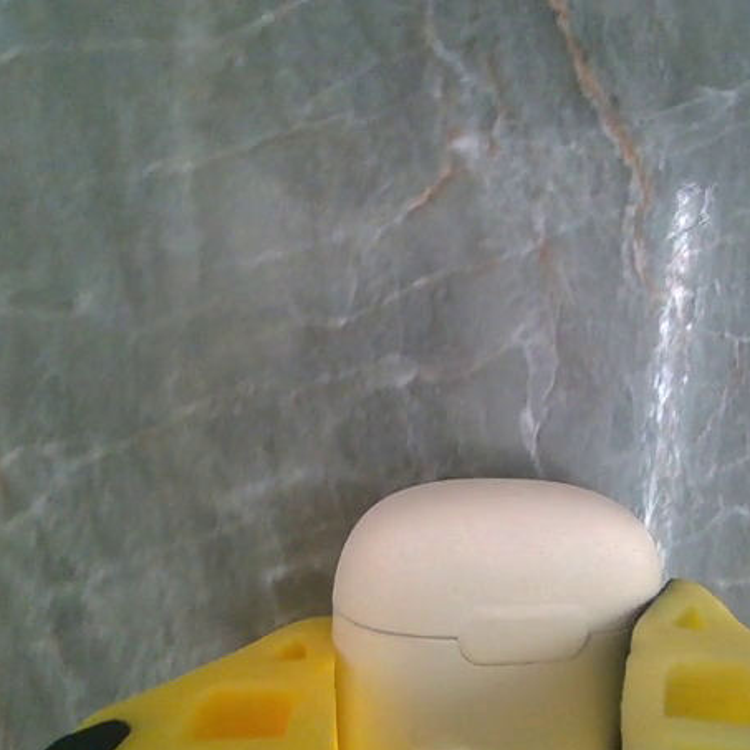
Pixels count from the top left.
[request] Check this for me: is the lid wider than 3.8 cm?
[reply] No
[request] How do I get the lid seen at x=504, y=567 to the location of the white charging case seen at x=490, y=596? Answer in camera directions: left/right, up/down, forward/back.
[reply] Left: 0.2 cm, then down: 0.3 cm, then back: 0.1 cm
